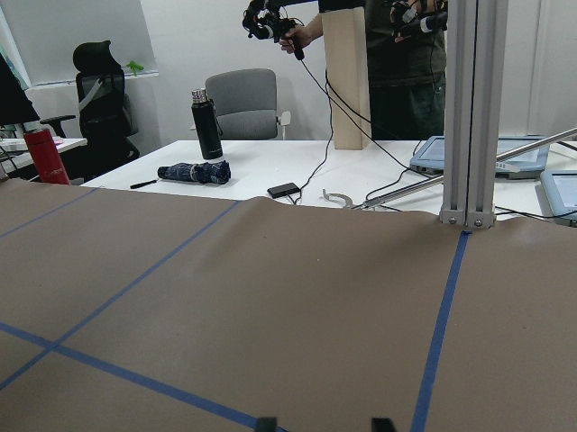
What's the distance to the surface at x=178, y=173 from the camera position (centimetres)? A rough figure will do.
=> 121 cm
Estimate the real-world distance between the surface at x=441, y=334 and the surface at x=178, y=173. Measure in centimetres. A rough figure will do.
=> 95 cm
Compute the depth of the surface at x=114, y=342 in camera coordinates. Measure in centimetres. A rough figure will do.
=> 47 cm
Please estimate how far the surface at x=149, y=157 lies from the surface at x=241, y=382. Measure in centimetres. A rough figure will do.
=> 125 cm
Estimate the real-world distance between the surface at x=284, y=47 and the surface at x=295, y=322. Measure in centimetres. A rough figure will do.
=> 100 cm
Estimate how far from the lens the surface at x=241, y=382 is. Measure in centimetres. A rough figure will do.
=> 39 cm
